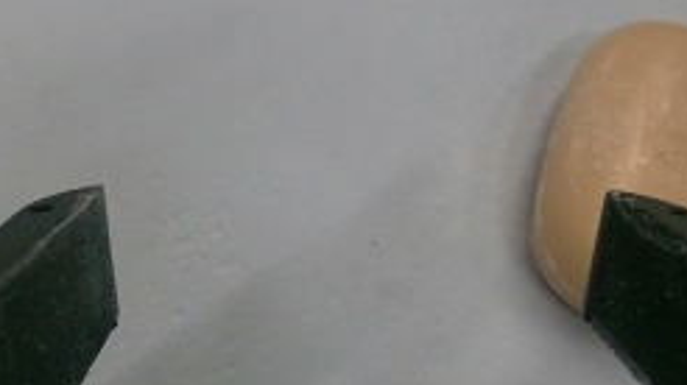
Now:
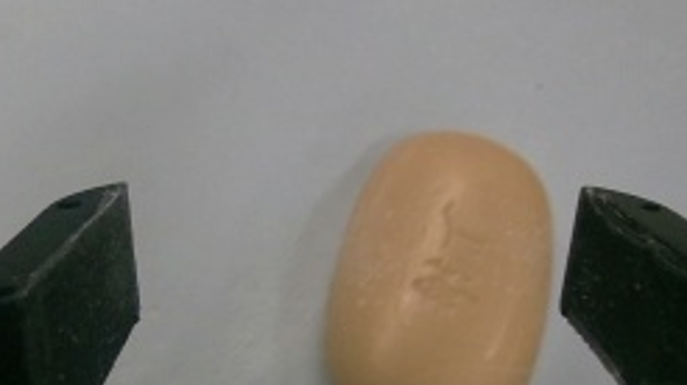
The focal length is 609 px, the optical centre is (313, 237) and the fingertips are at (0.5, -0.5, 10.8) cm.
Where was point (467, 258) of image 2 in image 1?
out of view
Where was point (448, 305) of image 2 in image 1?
out of view
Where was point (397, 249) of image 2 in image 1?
[636, 120]
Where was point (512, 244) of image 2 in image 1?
out of view
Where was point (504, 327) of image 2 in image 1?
out of view
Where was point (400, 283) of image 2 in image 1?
[643, 152]
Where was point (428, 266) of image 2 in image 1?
[672, 140]
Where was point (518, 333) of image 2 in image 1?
out of view
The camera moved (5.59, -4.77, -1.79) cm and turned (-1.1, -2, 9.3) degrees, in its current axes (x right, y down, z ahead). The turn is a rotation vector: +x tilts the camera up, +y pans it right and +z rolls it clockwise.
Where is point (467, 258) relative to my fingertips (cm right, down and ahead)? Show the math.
Same point in image 1: out of view, so can't triangulate
Depth ≈ 16.0 cm
Right of the camera = (x − centre x) × depth ÷ focal length = (467 − 313) × 16.0 ÷ 609 = 4.0 cm
Down from the camera = (y − centre y) × depth ÷ focal length = (258 − 237) × 16.0 ÷ 609 = 0.6 cm
Offset = (right, down, depth) − fingertips = (4.0, 0.6, 16.0) − (0.5, -0.5, 10.8) = (3.5, 1.1, 5.2) cm
Would the fingertips close on that exact spot? no
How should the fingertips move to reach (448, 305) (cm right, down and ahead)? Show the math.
Same point in image 1: out of view, so can't triangulate
Depth ≈ 15.5 cm
Right of the camera = (x − centre x) × depth ÷ focal length = (448 − 313) × 15.5 ÷ 609 = 3.4 cm
Down from the camera = (y − centre y) × depth ÷ focal length = (305 − 237) × 15.5 ÷ 609 = 1.7 cm
Offset = (right, down, depth) − fingertips = (3.4, 1.7, 15.5) − (0.5, -0.5, 10.8) = (2.9, 2.2, 4.7) cm
Would the fingertips close on that exact spot? no
